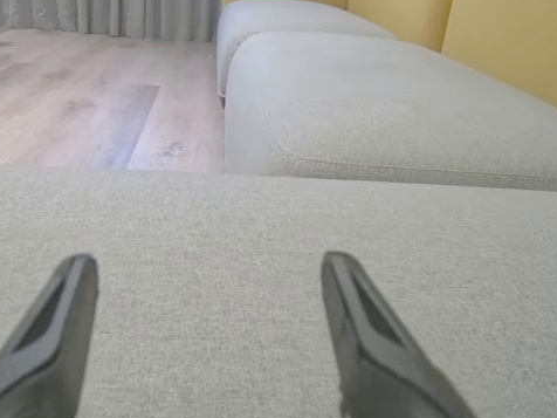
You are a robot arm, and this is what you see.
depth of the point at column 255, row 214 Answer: 40.9 cm.
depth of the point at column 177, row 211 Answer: 39.9 cm.
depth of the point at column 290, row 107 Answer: 85.5 cm.
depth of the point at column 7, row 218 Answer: 36.4 cm.
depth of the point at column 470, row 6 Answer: 155.5 cm.
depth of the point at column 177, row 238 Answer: 35.9 cm.
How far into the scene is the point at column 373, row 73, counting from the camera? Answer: 105.4 cm.
